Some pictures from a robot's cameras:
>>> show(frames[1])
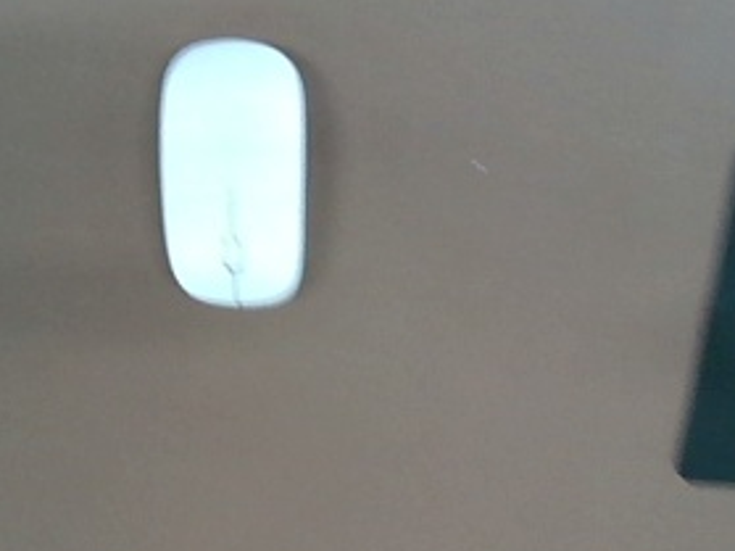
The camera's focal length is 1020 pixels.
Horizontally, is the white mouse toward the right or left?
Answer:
left
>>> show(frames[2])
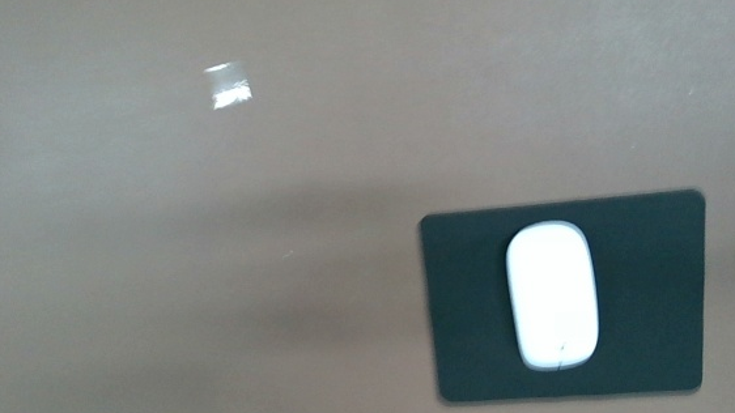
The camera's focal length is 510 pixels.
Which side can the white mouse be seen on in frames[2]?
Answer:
right
